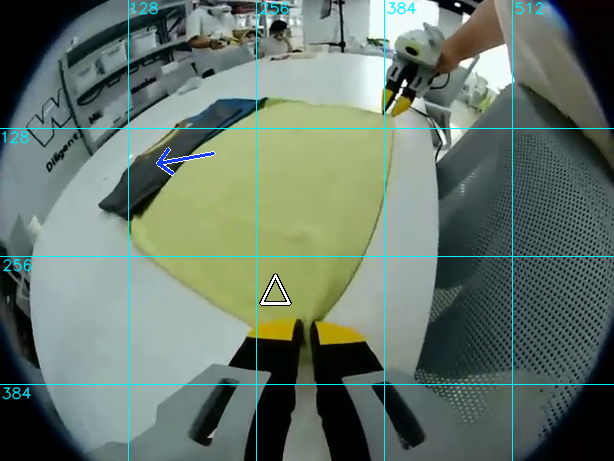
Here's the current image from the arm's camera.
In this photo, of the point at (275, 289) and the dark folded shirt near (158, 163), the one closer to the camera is the point at (275, 289).
